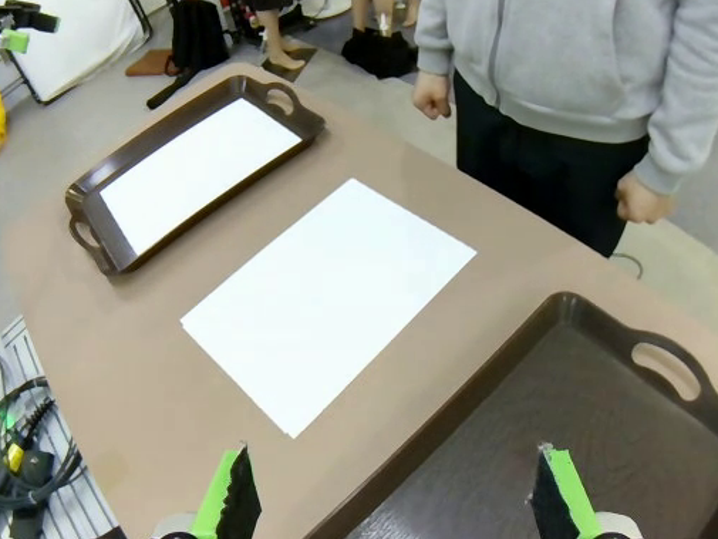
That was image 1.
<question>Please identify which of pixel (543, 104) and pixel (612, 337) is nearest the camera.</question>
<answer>Closer: pixel (612, 337)</answer>
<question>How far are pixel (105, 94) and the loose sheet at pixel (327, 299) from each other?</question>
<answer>I get 3.234 m.</answer>
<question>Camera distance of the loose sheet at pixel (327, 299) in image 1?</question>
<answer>0.585 m, roughly.</answer>
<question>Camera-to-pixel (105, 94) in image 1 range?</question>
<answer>I'd say 3.058 m.</answer>
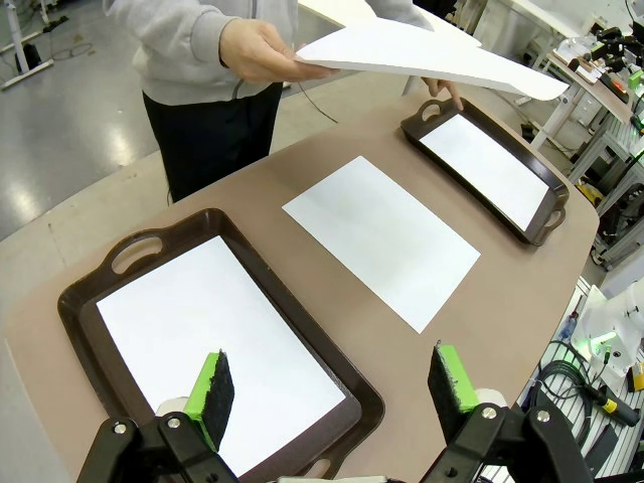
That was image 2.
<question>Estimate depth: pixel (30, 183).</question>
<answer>I'd estimate 1.524 m.</answer>
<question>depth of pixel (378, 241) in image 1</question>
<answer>0.626 m, roughly.</answer>
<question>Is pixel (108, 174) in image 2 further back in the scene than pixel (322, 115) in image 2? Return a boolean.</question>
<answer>false</answer>
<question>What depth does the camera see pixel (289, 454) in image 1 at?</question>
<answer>It's about 0.480 m away.</answer>
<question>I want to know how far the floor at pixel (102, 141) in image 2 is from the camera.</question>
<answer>1.754 m, roughly.</answer>
